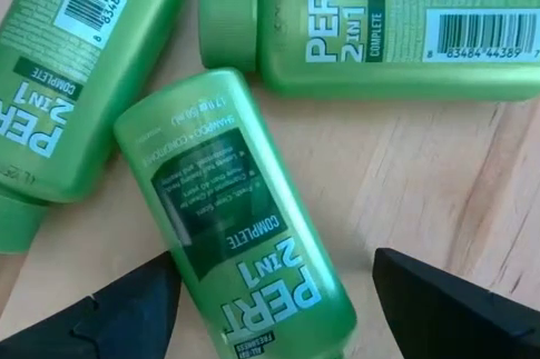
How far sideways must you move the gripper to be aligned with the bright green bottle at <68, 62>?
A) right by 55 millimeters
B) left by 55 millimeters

B

